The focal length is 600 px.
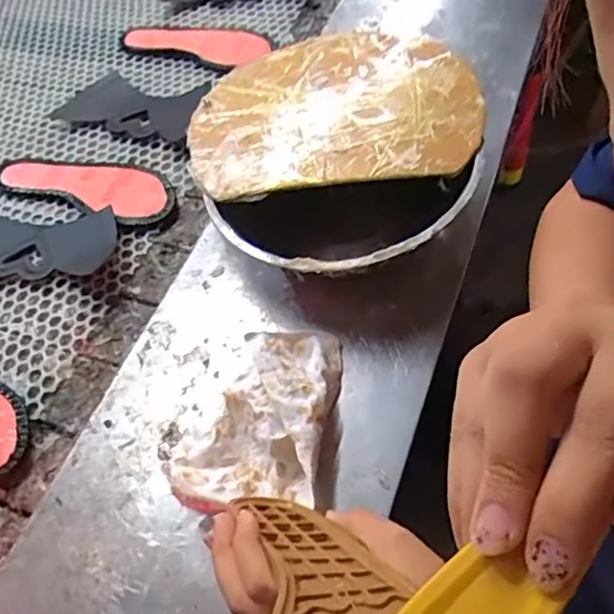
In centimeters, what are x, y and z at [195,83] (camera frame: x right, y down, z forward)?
(-13.3, -26.6, 70.9)

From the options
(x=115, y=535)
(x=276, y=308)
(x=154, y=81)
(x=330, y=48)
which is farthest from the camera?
(x=154, y=81)

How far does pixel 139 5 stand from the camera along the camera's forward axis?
0.831 m

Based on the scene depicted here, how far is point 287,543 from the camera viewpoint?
31.9cm

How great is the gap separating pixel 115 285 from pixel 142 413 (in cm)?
15.5

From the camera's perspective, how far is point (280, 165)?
1.543 feet

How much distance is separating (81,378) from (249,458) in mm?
182

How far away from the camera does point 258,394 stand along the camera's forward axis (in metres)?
0.408

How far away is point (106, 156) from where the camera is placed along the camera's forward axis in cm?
66.9

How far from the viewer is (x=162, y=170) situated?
635 mm

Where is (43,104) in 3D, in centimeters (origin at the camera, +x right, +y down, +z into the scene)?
(-32.5, -25.0, 73.6)

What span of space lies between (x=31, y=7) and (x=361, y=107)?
62.6cm

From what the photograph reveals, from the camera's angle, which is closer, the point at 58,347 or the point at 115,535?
the point at 115,535

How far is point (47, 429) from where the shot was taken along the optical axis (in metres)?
0.486

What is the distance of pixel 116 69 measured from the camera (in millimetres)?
747

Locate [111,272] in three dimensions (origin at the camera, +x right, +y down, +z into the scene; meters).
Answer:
(-0.185, -0.033, 0.562)

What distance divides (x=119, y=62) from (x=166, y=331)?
442mm

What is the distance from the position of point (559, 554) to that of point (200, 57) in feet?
2.320

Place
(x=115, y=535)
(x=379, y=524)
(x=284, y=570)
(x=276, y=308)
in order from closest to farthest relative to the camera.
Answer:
(x=284, y=570), (x=379, y=524), (x=115, y=535), (x=276, y=308)

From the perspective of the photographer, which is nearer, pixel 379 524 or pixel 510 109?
pixel 379 524

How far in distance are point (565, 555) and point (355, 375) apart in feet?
0.923

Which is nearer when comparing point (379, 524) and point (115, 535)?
point (379, 524)

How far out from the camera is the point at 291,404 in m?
0.396
